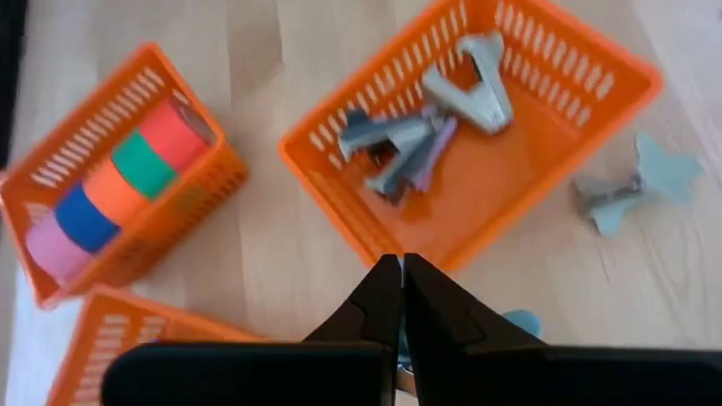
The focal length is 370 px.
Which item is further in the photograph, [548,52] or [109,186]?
[109,186]

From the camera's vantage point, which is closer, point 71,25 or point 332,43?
point 332,43

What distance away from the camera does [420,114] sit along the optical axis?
0.718ft

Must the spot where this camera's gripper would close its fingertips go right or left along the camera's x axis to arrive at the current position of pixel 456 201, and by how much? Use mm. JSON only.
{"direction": "right", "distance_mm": 47}

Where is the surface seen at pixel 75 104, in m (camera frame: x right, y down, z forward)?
(-0.278, -0.099, 0.347)

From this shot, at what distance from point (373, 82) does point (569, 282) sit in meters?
0.156

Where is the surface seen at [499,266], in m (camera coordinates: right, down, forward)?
(0.078, 0.035, 0.212)

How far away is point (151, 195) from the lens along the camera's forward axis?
0.222m

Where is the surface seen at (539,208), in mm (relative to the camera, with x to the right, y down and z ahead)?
(103, 1, 214)

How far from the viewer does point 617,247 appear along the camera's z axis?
0.650 feet

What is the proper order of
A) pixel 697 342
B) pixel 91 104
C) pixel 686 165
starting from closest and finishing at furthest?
pixel 697 342
pixel 686 165
pixel 91 104

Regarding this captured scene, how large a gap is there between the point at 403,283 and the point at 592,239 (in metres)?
0.166

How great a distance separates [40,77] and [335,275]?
15.27 inches

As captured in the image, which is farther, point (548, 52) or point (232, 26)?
point (232, 26)

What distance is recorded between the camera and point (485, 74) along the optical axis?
0.714 ft

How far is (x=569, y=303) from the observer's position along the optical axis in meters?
0.197

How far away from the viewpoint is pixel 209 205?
26.1 centimetres

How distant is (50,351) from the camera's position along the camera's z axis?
0.279 metres

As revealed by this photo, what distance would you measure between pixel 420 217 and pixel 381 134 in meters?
0.057

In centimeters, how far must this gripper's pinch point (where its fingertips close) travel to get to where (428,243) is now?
11.8

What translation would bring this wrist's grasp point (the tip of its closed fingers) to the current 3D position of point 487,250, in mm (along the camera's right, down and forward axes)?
(63, 7, 106)

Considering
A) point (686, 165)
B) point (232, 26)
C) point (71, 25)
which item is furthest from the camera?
point (71, 25)

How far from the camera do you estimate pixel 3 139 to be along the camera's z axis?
1.163 feet

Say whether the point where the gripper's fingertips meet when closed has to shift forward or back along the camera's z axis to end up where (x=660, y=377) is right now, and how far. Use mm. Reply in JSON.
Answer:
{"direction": "back", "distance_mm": 75}

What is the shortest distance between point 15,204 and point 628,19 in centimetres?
42.7

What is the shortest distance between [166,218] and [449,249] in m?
0.178

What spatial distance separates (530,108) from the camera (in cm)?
22.8
